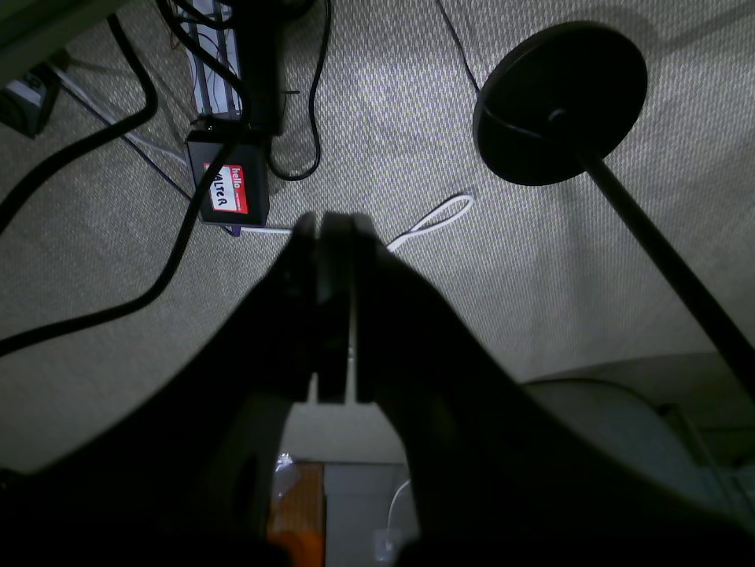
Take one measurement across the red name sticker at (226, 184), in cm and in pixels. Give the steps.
Actual size: about 6.4 cm
Edges: (224, 166), (230, 211)
Size in pixels = sqrt((230 - 224)^2 + (211 - 166)^2) = 45 px
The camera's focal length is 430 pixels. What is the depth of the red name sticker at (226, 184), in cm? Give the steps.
Distance from the camera = focal length * actual size / size in pixels = 430 * 6.4 / 45 = 61.2 cm
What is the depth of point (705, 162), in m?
0.657
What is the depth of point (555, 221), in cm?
73.8
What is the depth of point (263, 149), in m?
0.570
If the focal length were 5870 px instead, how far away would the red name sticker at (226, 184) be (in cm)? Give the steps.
Distance from the camera = focal length * actual size / size in pixels = 5870 * 6.4 / 45 = 834.8 cm
